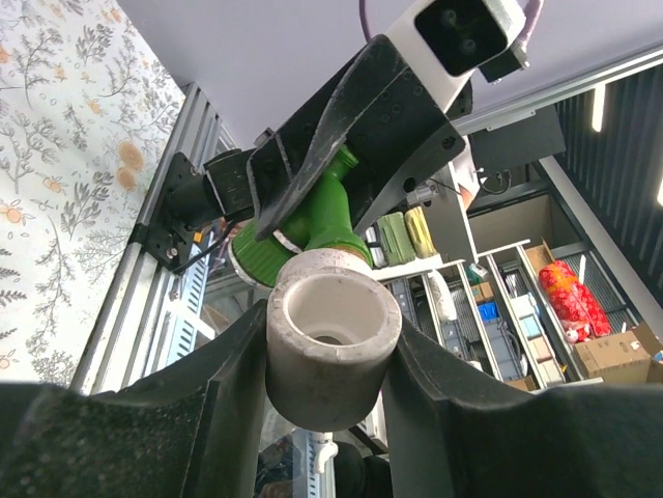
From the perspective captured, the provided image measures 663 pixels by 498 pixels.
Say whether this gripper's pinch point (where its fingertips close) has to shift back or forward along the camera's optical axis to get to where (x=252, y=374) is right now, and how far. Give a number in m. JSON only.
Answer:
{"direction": "back", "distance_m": 0.049}

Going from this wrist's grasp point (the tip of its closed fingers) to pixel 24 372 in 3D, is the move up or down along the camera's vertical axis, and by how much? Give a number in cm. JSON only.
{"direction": "down", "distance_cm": 7.4}

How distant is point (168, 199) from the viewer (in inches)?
21.24

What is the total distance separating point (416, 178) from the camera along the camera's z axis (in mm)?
220

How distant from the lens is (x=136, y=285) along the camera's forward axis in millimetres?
451

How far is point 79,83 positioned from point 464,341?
4.102 meters

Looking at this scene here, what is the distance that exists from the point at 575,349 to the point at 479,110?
337.2cm

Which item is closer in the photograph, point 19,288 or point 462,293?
point 19,288

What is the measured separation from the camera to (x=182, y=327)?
0.502 meters

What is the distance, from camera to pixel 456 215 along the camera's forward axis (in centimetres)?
107.9

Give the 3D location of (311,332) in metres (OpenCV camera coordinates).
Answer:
(-0.006, 0.022, 0.112)

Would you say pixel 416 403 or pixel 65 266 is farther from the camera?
pixel 65 266

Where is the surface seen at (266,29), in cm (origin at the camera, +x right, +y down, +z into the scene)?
(-11.6, -38.8, 69.2)

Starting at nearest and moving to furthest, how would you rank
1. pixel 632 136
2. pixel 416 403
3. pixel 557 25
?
pixel 416 403
pixel 557 25
pixel 632 136

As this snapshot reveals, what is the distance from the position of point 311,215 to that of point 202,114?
64.5 centimetres

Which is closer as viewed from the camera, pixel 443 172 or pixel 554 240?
pixel 443 172

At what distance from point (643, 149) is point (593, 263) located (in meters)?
1.248

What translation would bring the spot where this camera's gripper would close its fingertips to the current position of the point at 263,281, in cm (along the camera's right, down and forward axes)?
(-3.2, -0.5, 5.7)

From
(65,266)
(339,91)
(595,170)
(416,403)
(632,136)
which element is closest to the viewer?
(416,403)

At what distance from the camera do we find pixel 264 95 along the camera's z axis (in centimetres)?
78.9

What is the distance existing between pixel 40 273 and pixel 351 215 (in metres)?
0.303

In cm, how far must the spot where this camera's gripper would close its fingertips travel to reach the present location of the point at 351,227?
4.7

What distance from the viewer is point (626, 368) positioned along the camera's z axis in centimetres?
327.0

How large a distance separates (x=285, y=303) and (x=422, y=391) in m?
0.044

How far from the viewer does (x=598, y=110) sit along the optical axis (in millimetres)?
3841

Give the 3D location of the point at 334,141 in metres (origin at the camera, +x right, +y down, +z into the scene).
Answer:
(0.000, -0.055, 0.196)

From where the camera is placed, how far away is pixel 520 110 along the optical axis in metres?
0.844
